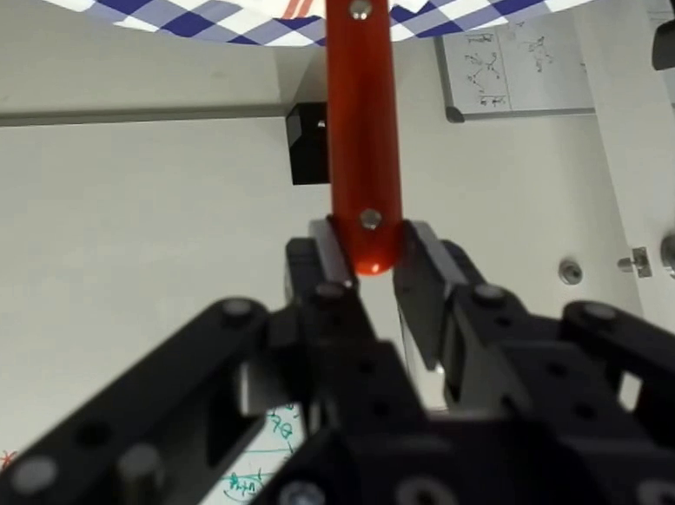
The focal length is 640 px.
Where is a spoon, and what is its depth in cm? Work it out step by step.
Position in the image: (361, 97)
Edge pixels: (326, 79), (393, 75)
Apparent size = sqrt((393 - 326)^2 + (79 - 75)^2) = 67 px
Actual size ≈ 1.7 cm
Distance from the camera = focal length * actual size / apparent size = 640 * 1.7 / 67 = 16.2 cm
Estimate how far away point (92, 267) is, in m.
1.23
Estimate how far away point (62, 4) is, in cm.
57.9
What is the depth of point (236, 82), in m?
1.37
